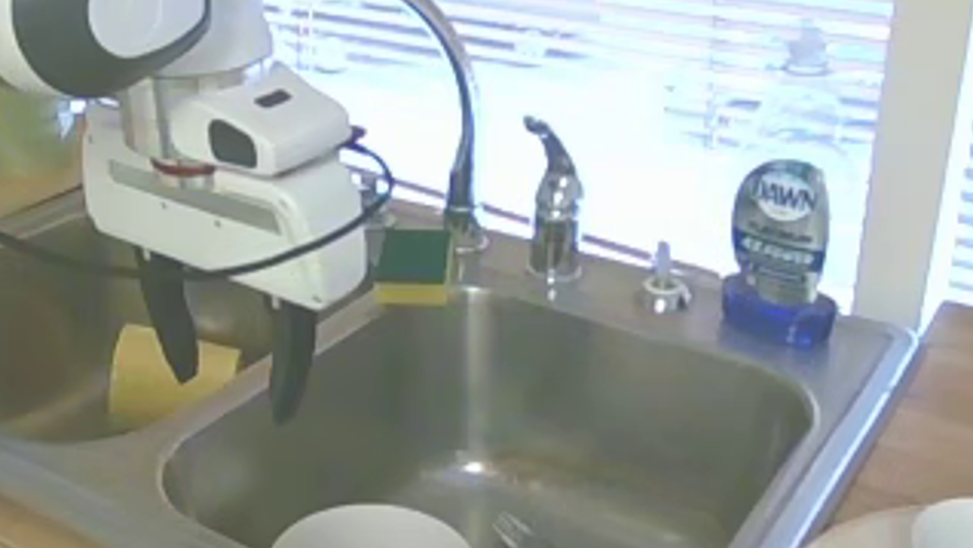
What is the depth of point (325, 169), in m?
0.636
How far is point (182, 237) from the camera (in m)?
0.695
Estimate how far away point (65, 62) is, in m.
0.526
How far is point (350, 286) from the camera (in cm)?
65.0
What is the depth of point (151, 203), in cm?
70.3
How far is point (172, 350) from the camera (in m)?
0.760
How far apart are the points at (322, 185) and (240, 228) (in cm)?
6.0
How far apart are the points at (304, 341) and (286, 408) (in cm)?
4.5
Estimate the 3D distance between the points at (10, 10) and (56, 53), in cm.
2.6
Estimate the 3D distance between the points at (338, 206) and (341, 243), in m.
0.020
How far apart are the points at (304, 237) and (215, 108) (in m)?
0.081
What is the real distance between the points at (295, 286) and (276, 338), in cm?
5.2
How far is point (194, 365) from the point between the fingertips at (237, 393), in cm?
4.0
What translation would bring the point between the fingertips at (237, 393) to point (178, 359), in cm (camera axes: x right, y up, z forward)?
-3.8, 2.0, 0.8
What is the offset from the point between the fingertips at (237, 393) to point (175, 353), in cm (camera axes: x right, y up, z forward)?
-4.0, 2.4, 0.7
